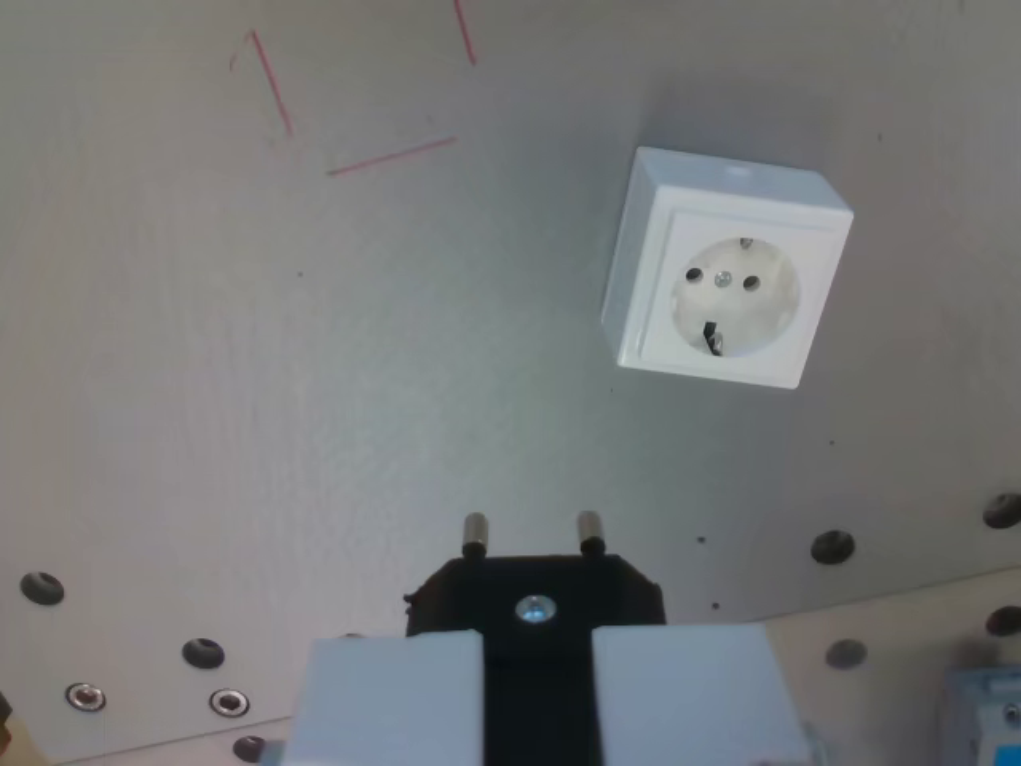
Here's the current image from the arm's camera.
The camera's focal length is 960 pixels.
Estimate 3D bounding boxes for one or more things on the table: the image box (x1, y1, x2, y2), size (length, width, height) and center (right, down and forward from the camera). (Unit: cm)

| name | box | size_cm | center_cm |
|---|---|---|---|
| white power socket | [601, 148, 853, 388] | [6.2, 6.1, 5.2] | [6.7, -4.1, 32.0] |

